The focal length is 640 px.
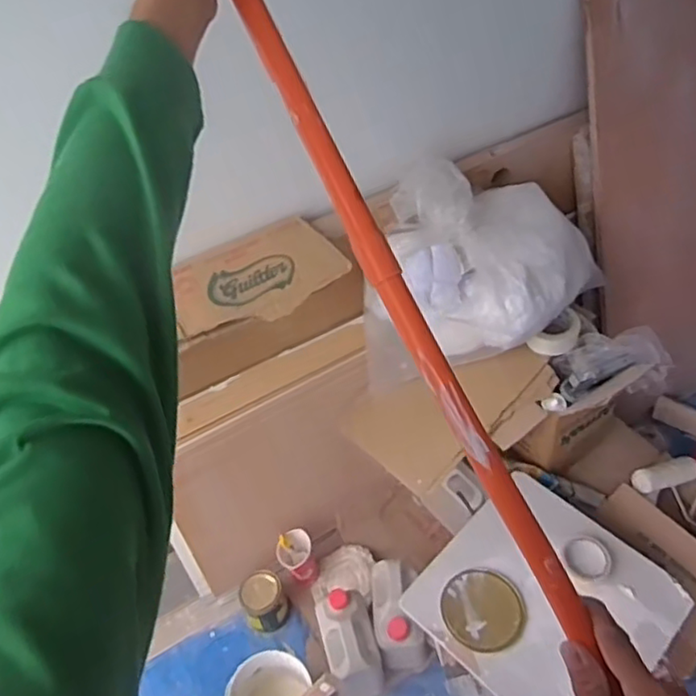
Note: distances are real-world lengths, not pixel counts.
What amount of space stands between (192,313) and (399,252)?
0.473 meters

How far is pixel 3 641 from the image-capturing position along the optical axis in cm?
20.7

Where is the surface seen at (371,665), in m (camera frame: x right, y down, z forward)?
(0.049, 0.656, 1.328)

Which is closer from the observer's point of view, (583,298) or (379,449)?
(379,449)

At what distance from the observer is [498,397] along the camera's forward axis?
4.522ft

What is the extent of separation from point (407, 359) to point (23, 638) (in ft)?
3.972

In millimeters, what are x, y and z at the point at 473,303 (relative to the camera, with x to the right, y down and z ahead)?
(253, -90, 1297)

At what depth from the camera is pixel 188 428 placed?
1421mm

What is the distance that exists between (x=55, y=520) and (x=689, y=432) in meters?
2.040

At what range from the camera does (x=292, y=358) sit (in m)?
1.514

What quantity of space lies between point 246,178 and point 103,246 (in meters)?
1.175

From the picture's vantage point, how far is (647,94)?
1.592m

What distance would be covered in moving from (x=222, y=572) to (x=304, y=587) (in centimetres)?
21.0

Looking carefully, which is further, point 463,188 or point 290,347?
point 290,347

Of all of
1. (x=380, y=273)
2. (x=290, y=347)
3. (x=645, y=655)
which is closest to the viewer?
(x=380, y=273)

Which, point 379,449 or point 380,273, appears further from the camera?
point 379,449

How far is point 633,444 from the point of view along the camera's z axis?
1634 mm

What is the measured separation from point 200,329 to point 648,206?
1.324 m

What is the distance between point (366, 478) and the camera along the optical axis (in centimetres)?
173.0

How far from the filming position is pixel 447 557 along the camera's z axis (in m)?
1.344

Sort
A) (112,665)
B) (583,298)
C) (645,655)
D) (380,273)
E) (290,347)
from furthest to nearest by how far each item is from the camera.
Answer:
(583,298) → (290,347) → (645,655) → (380,273) → (112,665)

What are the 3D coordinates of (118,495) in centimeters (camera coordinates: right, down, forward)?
(-9.7, 6.2, 27.2)

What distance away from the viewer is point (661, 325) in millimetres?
1980
